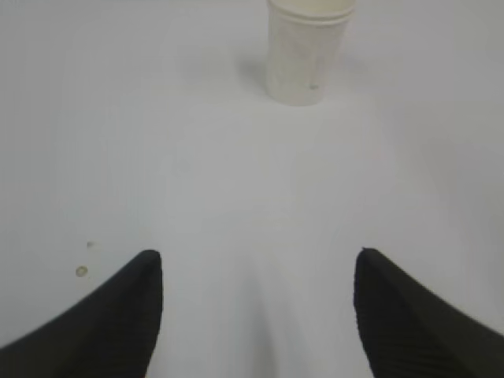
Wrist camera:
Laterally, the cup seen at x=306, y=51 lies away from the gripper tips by 3.9 cm to the right.
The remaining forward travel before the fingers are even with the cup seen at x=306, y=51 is 22.1 cm.
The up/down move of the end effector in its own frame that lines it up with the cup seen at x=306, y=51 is 5.5 cm up.
